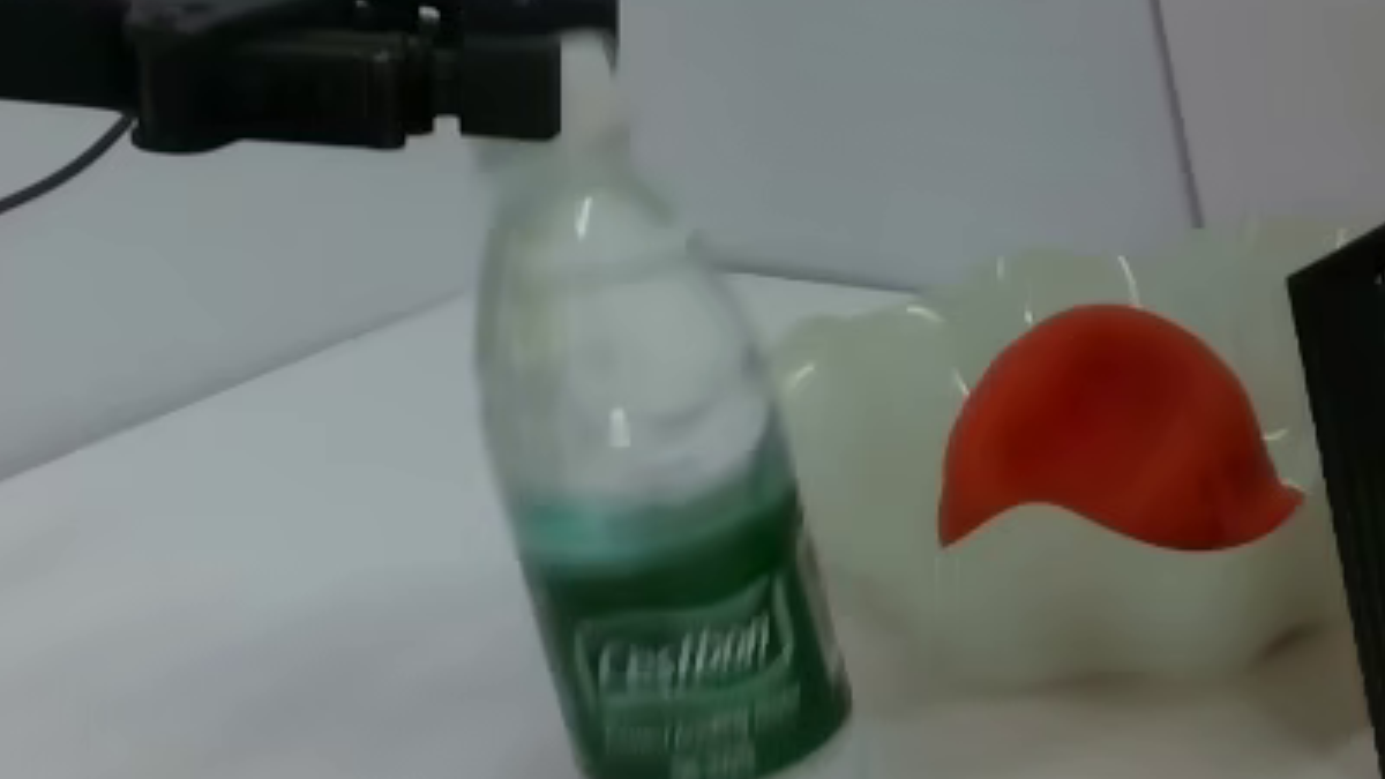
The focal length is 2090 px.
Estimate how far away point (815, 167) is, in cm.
87.1
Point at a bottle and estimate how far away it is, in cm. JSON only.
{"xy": [649, 486], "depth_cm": 40.0}
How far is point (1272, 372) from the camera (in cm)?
57.6
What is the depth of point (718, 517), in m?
0.402
